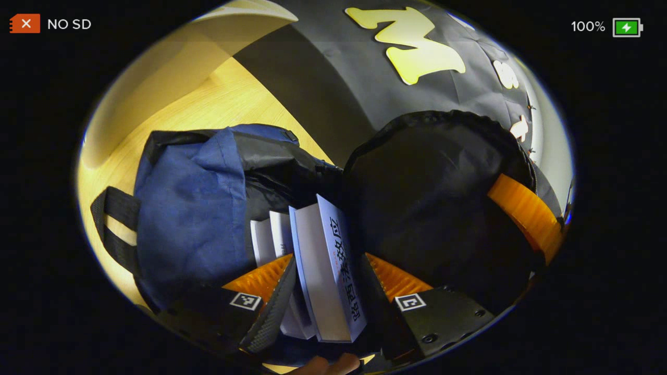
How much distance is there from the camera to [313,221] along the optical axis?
0.421ft

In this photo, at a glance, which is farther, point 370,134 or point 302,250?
point 370,134

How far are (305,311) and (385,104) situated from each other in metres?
0.423

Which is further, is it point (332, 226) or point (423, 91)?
point (423, 91)

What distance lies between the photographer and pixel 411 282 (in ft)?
0.264

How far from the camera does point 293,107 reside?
319 millimetres

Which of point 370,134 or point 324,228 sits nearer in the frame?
point 324,228

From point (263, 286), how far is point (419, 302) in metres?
0.086

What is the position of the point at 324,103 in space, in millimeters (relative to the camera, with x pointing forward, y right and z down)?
(317, -16, -214)

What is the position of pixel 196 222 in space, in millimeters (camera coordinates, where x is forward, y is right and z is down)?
(91, -101, 27)

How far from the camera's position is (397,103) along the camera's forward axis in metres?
0.316

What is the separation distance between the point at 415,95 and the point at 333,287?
1.457 ft

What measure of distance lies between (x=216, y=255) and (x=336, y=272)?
96 mm

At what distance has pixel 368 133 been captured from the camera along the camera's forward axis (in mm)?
366

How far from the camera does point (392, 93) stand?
0.302 meters

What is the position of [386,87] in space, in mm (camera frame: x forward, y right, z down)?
(294, 123, -261)

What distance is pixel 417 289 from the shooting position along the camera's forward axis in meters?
0.071

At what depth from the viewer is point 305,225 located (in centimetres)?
13.1

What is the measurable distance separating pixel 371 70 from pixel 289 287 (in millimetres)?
429

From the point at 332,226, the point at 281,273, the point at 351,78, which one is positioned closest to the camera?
the point at 281,273

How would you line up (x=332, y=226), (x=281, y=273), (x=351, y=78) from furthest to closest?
(x=351, y=78), (x=332, y=226), (x=281, y=273)

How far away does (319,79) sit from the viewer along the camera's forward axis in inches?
10.93
